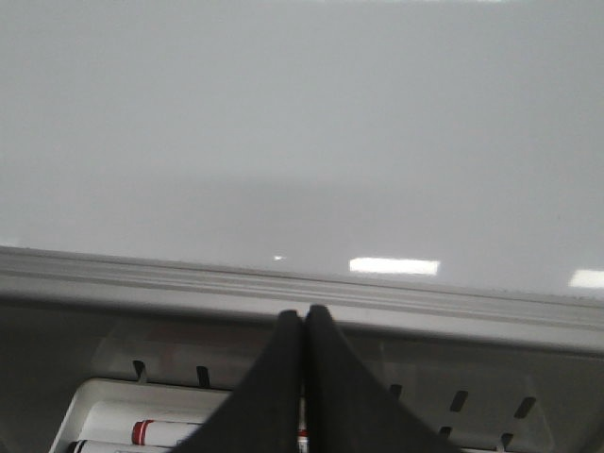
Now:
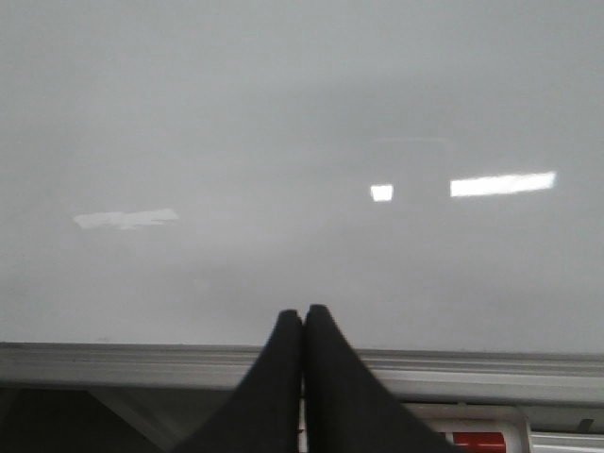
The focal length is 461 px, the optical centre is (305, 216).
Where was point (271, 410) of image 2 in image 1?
on the gripper
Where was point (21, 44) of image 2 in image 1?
out of view
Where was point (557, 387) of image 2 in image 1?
[415, 323]
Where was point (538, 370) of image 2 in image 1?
[400, 307]
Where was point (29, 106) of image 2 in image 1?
out of view
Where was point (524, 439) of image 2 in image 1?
hidden
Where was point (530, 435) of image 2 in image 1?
hidden
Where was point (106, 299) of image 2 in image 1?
out of view
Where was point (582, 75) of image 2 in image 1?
[465, 40]
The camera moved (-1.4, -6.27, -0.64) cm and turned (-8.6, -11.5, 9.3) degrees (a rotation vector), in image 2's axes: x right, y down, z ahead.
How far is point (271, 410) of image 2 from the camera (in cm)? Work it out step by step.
In image 1: it moves with the camera, so can't triangulate
Depth ≈ 7.2 cm
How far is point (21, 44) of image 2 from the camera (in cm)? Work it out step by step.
In image 1: out of view, so can't triangulate
Depth ≈ 21.5 cm
